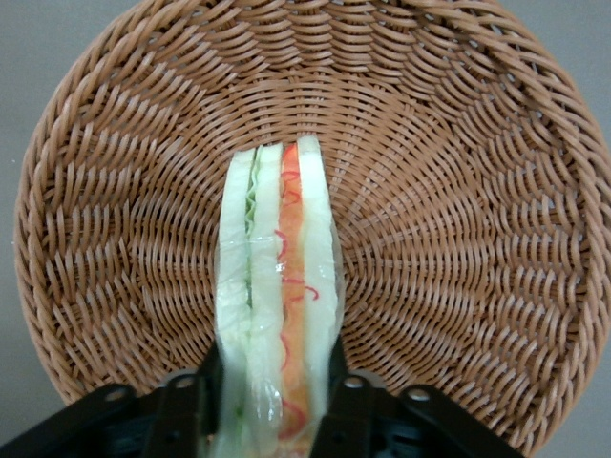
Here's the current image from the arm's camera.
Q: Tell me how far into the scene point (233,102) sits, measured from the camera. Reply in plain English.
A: That's 0.208 metres.
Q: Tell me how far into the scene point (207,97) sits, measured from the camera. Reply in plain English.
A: That's 0.206 metres.
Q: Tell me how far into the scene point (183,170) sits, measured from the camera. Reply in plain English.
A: That's 0.213 metres.
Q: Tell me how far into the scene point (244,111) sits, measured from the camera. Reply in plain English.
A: That's 0.206 metres.
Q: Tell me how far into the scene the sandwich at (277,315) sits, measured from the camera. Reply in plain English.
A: That's 0.138 metres.
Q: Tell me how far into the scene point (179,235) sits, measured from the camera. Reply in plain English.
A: That's 0.221 metres.
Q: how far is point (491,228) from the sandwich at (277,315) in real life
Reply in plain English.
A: Roughly 0.142 metres in a straight line.
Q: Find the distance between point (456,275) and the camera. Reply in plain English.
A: 0.214 metres or so.
